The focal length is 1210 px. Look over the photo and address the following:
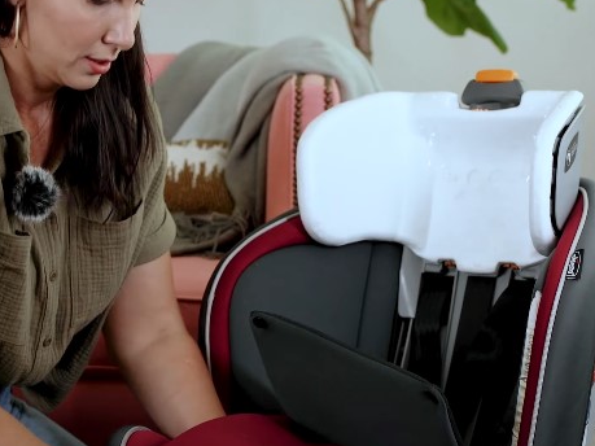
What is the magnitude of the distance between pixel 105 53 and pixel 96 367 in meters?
0.86

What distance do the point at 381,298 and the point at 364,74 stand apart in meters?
1.04

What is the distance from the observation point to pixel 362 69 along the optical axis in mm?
2298

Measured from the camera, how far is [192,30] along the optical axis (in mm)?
3082

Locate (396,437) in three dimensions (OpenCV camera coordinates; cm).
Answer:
(8, 18, 105)

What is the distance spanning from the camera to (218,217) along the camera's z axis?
2263mm

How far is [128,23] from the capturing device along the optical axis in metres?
1.12

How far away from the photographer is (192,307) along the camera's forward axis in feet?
6.50

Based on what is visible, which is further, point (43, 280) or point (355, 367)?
point (43, 280)

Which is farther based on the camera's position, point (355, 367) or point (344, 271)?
point (344, 271)

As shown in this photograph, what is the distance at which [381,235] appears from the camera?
4.29ft

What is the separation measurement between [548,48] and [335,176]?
83.5 inches

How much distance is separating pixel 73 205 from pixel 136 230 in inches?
3.4

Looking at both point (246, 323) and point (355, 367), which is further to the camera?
point (246, 323)

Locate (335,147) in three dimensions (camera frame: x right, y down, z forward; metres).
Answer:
(0.04, -0.08, 1.30)

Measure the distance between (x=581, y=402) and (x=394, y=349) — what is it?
0.89ft

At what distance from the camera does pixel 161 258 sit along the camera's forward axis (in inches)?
54.9

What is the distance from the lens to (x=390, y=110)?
1.31m

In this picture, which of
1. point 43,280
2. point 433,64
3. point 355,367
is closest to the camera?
point 355,367

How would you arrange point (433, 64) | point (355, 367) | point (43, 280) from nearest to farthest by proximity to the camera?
point (355, 367), point (43, 280), point (433, 64)

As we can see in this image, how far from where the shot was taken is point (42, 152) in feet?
4.08

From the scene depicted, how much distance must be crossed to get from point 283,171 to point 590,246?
3.42ft

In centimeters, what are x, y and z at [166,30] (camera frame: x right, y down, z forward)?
(-33, -49, 307)
